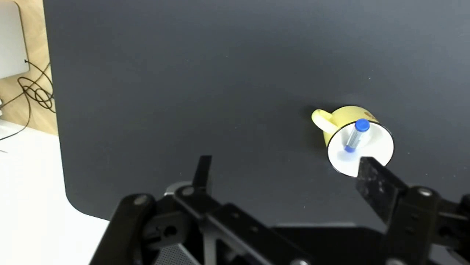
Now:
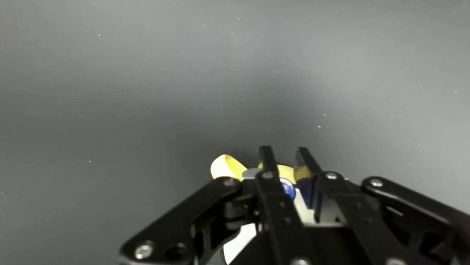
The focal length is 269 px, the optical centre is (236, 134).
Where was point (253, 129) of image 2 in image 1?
[328, 88]
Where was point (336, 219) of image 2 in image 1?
on the gripper
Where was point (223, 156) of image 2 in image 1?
[317, 111]
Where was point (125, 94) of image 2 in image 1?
[248, 85]
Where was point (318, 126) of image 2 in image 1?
[369, 78]
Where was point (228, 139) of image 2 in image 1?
[314, 97]
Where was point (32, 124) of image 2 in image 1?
[200, 113]
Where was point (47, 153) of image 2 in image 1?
[212, 127]
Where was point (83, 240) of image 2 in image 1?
[241, 167]
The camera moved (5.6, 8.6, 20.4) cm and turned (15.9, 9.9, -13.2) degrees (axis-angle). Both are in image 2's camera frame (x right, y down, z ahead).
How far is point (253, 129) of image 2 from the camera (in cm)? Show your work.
Same point in image 1: (328, 88)
Lens distortion: small
Corrected for the turn = (328, 88) rotated by (-15.9, -9.9, 13.2) degrees = (278, 179)
Parallax in y = 179 - 129 = 50 px
Pixels from centre = 179 - 134 = 45 px
Depth = (focal length * move down - pixels from centre * move ahead) / parallax = (269 * 8.6 - 45 * 20.4) / 50 = (2313.4 - 918) / 50 = 1395.4 / 50 = 27.9 cm
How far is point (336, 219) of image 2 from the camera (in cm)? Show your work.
Same point in image 1: it moves with the camera, so can't triangulate
Depth by eye: about 10.3 cm
